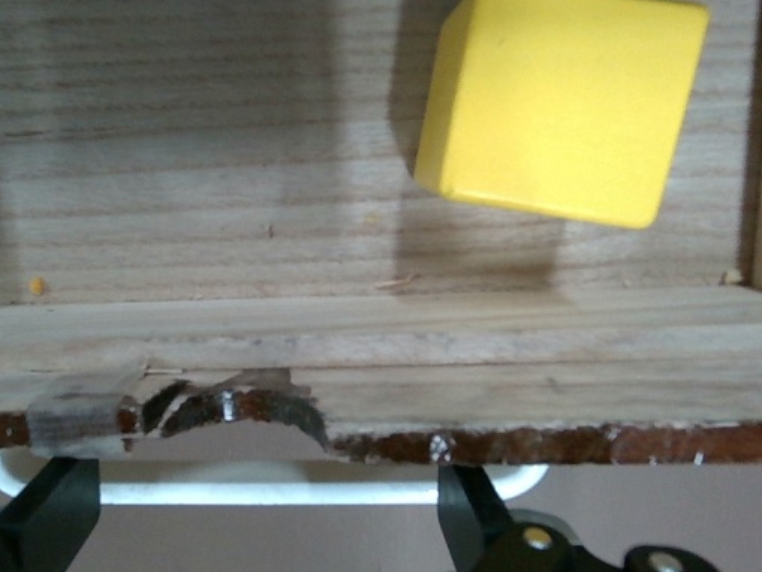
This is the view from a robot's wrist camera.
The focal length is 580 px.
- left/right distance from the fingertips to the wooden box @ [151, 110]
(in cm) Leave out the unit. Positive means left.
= 3.8
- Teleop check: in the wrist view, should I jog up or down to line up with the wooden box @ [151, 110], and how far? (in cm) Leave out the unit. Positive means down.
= -10.5
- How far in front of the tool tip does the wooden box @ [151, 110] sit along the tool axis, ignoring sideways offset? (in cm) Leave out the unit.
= 2.9
